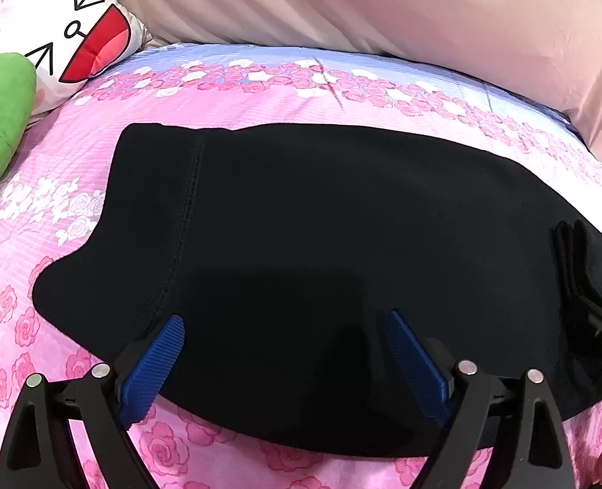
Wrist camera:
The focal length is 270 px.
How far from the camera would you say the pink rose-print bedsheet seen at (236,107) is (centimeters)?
28.4 centimeters

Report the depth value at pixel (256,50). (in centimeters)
41.7 centimeters

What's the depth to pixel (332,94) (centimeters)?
31.3 centimeters

